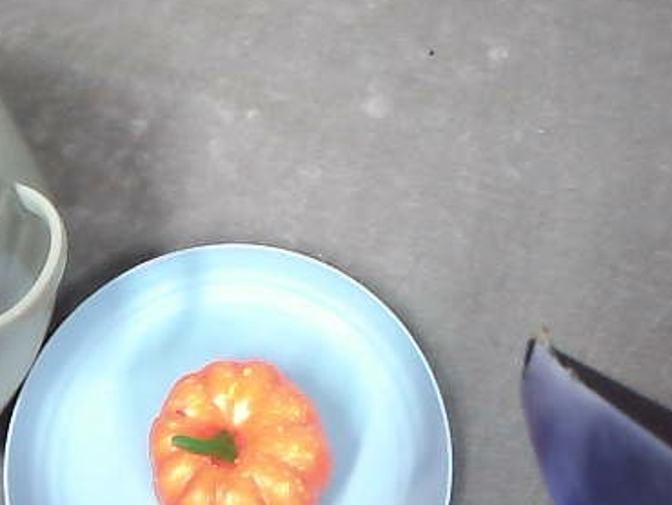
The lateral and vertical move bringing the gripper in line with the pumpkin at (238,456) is 0.4 centimetres left and 14.4 centimetres down.
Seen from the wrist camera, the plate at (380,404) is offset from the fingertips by 6.4 centimetres right.
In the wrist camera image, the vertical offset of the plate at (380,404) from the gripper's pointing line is 16.1 centimetres down.
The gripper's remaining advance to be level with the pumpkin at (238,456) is 15.8 centimetres.
